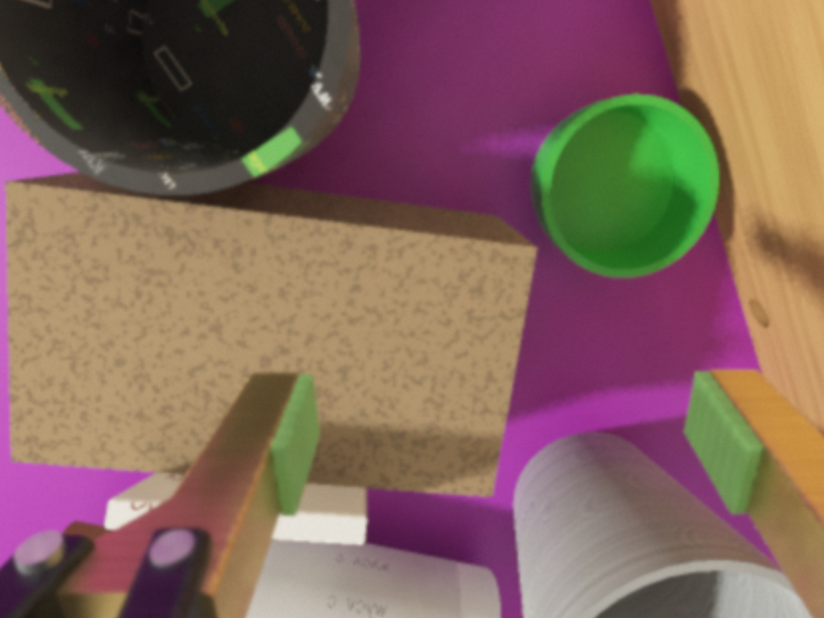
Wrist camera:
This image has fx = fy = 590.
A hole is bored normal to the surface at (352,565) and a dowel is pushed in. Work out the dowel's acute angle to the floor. 6 degrees.
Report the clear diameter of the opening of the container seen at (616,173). 5.3 cm.
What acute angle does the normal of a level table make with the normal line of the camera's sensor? 17 degrees.
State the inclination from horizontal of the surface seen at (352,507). 70 degrees.
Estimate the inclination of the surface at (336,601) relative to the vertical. 36 degrees.
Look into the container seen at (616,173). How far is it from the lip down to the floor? 2.2 cm.
